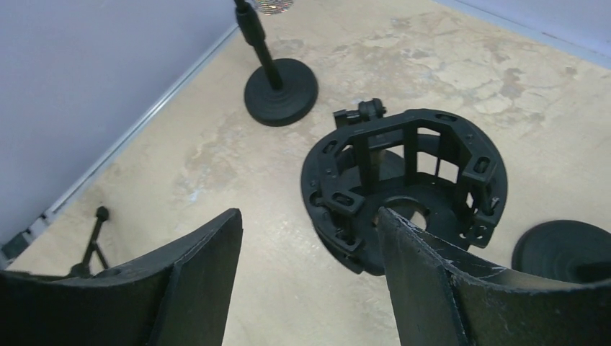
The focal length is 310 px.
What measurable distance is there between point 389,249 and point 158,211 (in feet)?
1.268

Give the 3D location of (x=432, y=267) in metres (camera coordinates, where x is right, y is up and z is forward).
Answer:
(0.033, -0.024, 0.085)

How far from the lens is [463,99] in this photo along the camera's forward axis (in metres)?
0.402

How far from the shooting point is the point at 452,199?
0.184 m

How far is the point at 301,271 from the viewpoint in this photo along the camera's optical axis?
1.193 feet

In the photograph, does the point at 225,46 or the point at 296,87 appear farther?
the point at 225,46

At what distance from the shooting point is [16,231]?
1.570 feet

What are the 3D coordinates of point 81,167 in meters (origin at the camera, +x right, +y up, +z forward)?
(-0.373, 0.016, 0.502)

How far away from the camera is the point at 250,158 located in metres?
0.430

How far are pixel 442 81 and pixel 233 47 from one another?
330mm

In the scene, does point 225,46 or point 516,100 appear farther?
point 225,46

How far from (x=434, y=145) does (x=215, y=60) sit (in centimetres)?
43.5

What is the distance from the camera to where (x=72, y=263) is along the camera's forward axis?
1.393ft

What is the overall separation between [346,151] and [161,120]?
0.401 m

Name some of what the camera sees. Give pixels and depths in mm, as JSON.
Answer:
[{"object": "empty black shock mount", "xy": [403, 187], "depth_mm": 205}]

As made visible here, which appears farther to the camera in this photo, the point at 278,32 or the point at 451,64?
the point at 278,32

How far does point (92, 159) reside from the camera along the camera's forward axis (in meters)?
0.509

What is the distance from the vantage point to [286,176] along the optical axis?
0.410m
